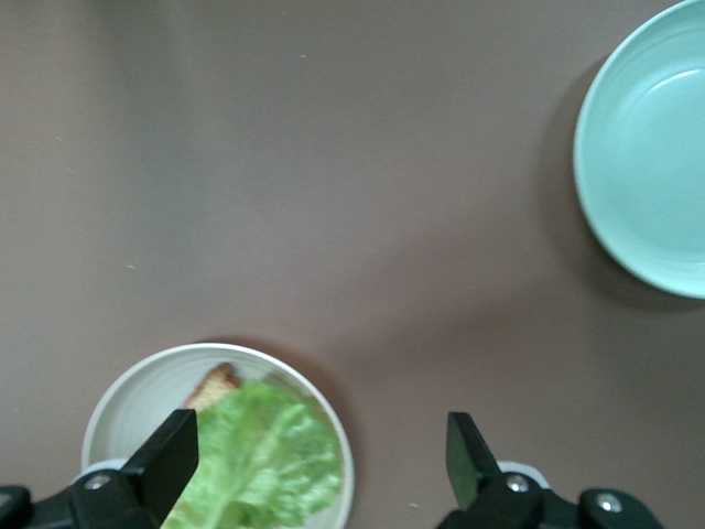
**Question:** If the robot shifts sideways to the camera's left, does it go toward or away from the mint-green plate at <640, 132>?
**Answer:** away from

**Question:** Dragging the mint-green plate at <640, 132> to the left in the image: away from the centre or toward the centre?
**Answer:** toward the centre

